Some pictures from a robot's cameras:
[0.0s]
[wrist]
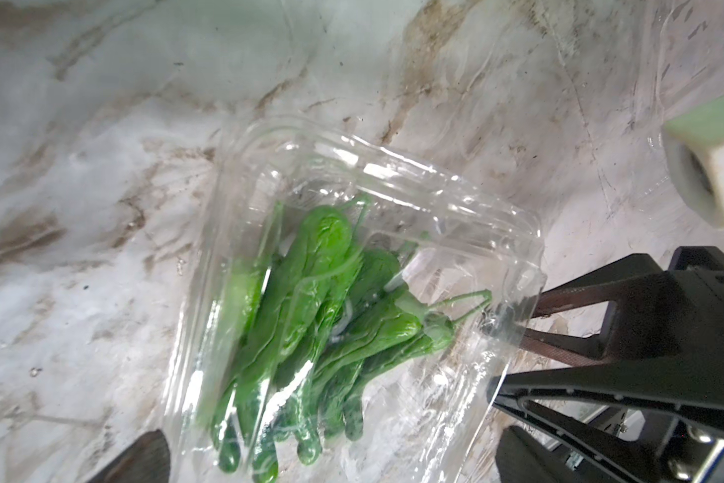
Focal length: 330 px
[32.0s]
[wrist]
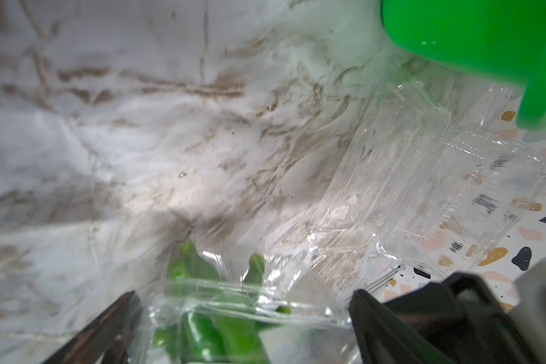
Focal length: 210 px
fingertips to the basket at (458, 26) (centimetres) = 16.2
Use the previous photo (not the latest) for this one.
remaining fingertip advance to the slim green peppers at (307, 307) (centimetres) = 4.6
